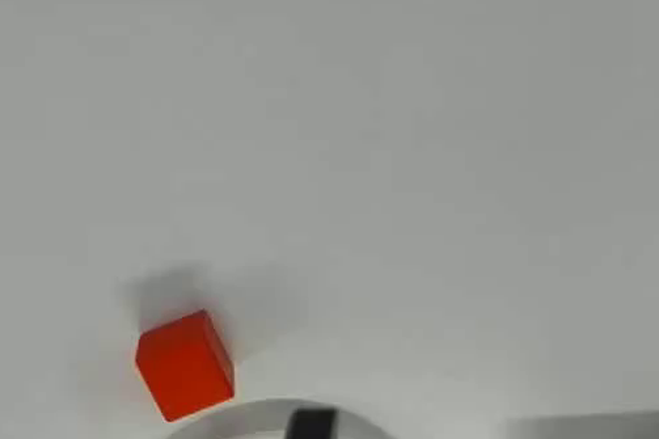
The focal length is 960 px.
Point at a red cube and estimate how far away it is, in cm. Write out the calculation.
Pixel: (182, 362)
Endpoints: (167, 322), (201, 409)
Apparent size = √((201 - 167)² + (409 - 322)²) = 93 px
True size ≈ 3.8 cm
Distance = focal length · true size / apparent size = 960 · 3.8 / 93 = 39.2 cm
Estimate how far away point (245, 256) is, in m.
0.39
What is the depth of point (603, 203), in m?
0.41
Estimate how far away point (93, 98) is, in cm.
35.8
